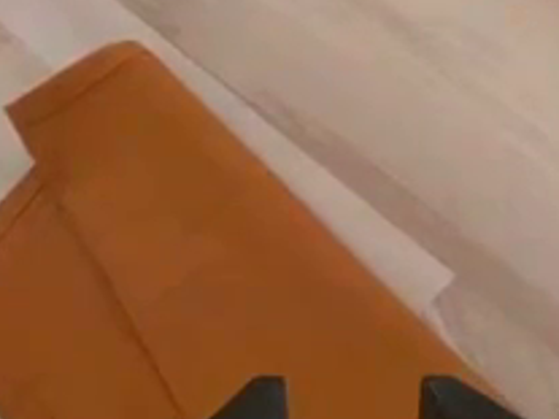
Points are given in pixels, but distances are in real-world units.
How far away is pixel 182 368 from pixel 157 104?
0.119 meters

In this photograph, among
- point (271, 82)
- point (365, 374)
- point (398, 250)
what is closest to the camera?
point (365, 374)

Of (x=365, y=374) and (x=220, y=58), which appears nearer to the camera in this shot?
(x=365, y=374)

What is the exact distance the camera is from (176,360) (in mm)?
339

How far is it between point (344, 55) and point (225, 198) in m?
0.083

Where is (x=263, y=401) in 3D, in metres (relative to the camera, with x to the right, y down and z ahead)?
(-0.002, 0.021, 0.094)

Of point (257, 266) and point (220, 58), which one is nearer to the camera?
point (257, 266)

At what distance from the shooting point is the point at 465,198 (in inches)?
13.30

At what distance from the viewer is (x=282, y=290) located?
335mm

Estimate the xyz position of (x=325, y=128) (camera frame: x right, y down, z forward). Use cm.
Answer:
(1.9, -3.4, 37.0)

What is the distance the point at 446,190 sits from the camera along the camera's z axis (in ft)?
1.121

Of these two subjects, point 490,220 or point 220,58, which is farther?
point 220,58

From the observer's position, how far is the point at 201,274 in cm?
34.9

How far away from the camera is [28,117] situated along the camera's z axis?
0.388 metres

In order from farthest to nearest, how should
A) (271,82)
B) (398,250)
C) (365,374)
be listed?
(271,82) > (398,250) > (365,374)

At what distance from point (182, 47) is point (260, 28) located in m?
0.038

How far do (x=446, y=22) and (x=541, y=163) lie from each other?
0.078 metres

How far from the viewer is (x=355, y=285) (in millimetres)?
328

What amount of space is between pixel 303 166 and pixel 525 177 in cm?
9.0

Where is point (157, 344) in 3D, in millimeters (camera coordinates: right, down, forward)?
(-48, 54, 344)

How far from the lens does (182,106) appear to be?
0.384m

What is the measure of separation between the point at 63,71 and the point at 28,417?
151mm

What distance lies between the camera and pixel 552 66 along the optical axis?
35.1 centimetres
